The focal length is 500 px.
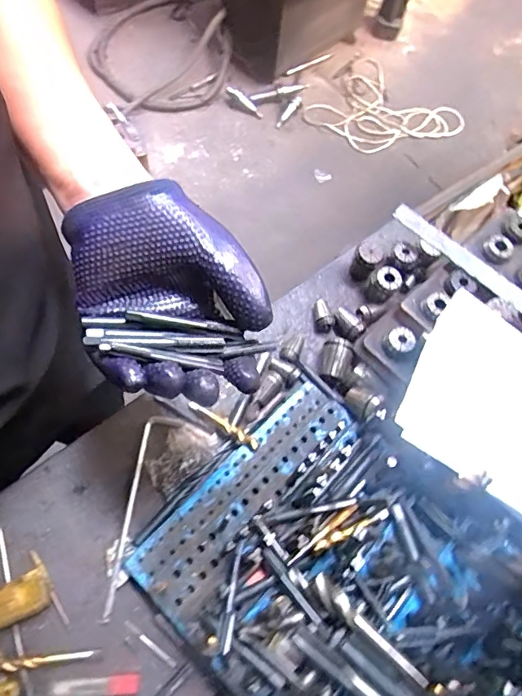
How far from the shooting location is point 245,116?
5.608ft

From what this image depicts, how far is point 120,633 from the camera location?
39.7 centimetres

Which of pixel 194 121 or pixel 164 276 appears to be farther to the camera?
pixel 194 121

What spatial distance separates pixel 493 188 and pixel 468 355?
436mm

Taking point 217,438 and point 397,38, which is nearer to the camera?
point 217,438

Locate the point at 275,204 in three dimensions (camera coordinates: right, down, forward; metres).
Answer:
(0.049, -0.494, 1.716)

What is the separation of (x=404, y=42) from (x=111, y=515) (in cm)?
227.8

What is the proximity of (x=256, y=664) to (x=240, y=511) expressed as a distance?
0.368ft

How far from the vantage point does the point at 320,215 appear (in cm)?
167.5

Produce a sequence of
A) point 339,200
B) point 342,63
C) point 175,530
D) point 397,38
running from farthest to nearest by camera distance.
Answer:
1. point 397,38
2. point 342,63
3. point 339,200
4. point 175,530

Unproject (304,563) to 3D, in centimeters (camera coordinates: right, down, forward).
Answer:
(3.4, 17.0, 39.2)

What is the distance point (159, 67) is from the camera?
1.855m

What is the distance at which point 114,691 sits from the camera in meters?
0.376

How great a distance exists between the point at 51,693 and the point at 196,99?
5.973 ft

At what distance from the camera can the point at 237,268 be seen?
0.325m

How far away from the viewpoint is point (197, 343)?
320 mm

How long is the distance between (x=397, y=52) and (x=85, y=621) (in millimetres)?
2287

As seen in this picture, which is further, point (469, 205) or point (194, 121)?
point (194, 121)

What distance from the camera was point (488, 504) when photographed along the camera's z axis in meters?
0.399

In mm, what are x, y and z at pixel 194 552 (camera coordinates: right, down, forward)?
(-55, 169, 410)

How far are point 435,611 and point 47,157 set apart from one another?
410mm

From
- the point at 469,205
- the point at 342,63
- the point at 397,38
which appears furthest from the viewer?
the point at 397,38

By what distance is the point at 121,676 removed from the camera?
1.245ft
